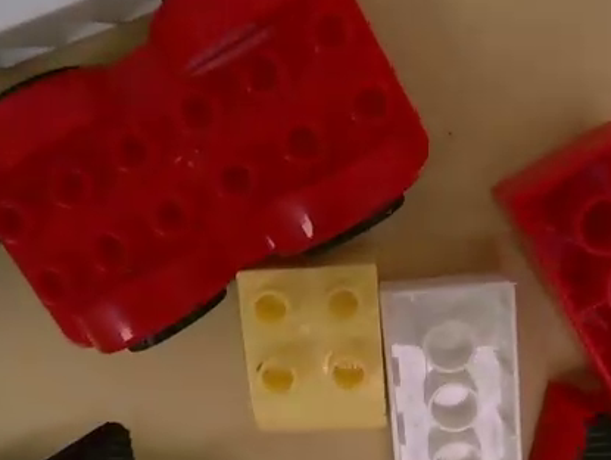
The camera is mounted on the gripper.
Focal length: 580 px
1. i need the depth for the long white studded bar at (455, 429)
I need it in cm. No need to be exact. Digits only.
14
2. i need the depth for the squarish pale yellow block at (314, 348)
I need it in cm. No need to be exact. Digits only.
13
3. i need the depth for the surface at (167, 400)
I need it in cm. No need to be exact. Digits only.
16
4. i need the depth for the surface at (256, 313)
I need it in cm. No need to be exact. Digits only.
13
